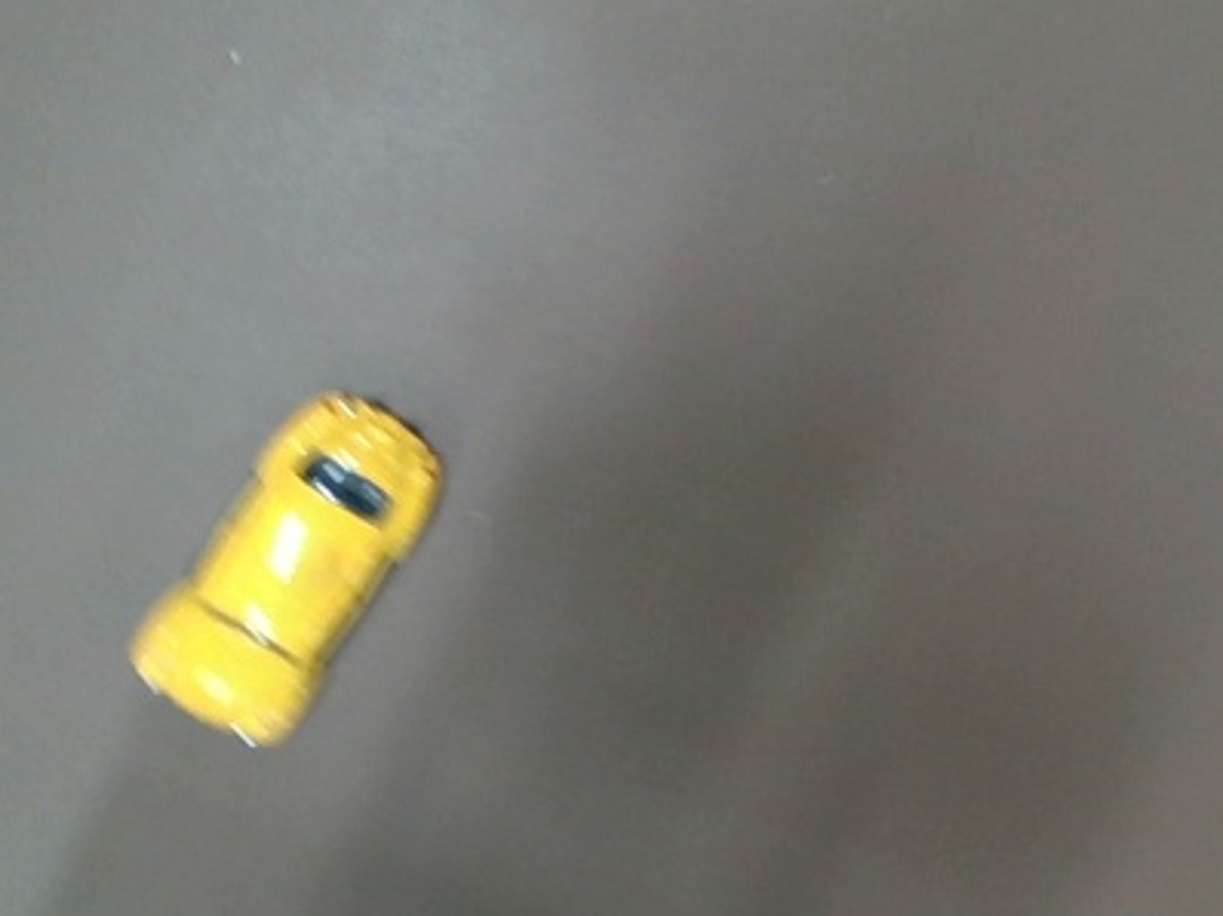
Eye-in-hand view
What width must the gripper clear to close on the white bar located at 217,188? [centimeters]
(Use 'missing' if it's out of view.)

missing

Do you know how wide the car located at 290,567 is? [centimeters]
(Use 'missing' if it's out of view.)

4.7 centimeters

